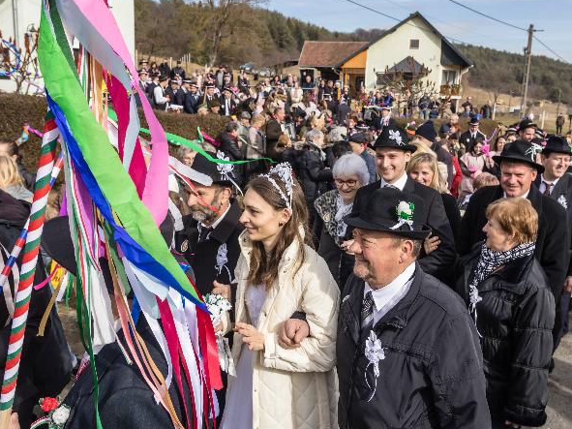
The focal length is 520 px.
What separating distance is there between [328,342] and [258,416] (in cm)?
52

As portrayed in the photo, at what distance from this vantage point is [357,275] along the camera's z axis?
87.3 inches

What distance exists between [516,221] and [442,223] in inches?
35.4

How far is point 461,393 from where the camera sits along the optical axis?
193 cm

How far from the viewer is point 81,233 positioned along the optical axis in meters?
1.72

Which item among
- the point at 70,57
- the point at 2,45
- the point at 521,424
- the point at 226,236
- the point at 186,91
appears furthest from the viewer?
the point at 186,91

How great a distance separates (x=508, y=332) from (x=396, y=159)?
5.60 feet

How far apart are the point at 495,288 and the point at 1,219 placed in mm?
3118

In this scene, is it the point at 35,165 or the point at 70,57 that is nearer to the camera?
the point at 70,57

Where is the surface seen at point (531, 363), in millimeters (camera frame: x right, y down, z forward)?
(1281, 777, 2686)

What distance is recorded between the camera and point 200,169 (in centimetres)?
356

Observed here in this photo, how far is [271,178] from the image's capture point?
110 inches

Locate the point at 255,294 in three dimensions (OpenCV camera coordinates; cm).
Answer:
(-17, 43, 285)

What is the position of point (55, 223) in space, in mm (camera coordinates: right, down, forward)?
(-885, 33, 2060)

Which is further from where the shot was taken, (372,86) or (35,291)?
(372,86)

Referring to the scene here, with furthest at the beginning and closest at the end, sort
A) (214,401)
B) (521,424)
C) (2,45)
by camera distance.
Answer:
(2,45) → (521,424) → (214,401)

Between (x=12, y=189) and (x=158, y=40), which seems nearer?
(x=12, y=189)

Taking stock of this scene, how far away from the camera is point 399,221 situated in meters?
2.11

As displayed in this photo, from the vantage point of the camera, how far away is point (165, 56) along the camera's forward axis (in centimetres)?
4752

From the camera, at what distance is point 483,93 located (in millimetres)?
68010

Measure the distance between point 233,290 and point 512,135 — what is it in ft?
26.8

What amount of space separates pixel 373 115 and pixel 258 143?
404 inches

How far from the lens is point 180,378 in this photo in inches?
71.9
